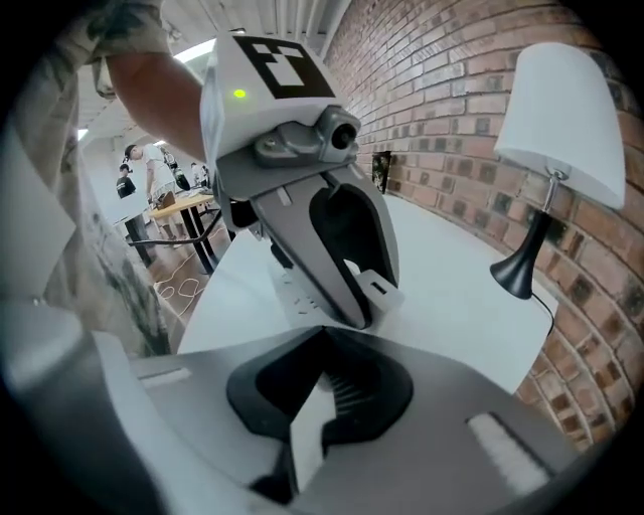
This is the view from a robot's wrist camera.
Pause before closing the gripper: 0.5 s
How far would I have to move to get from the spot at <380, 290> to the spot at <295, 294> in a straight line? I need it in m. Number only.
0.106
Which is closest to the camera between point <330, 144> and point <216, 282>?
point <330, 144>
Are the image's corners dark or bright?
The corners of the image are dark.
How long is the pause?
The pause is 0.5 s.
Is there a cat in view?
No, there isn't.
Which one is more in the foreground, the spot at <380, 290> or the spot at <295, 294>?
spot at <380, 290>
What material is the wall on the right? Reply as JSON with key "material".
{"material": "brick"}
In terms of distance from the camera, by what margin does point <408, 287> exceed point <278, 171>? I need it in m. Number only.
0.088
